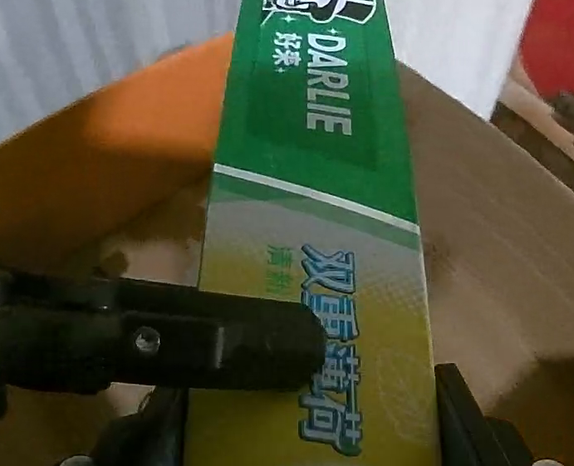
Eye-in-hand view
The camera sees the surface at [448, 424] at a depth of 92 mm.
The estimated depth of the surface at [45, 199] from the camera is 255 mm.
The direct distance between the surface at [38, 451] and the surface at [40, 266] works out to 120 mm.
